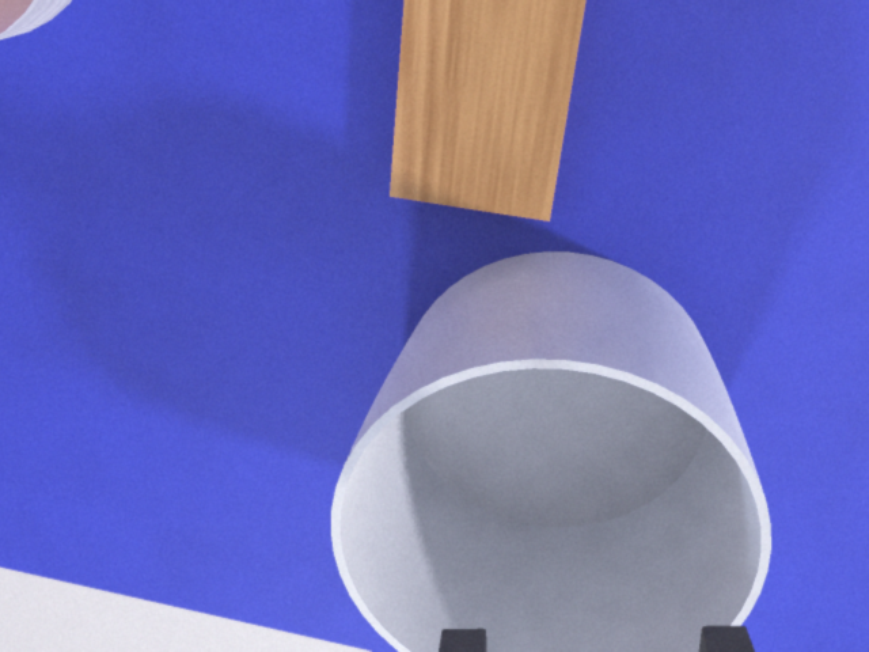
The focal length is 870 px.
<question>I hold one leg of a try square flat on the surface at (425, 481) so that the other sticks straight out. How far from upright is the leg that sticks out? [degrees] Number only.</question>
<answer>85</answer>
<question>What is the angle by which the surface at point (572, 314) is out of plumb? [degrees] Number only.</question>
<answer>2</answer>
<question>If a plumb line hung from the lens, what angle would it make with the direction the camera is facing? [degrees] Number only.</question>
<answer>28</answer>
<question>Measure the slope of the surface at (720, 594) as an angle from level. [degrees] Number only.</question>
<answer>89</answer>
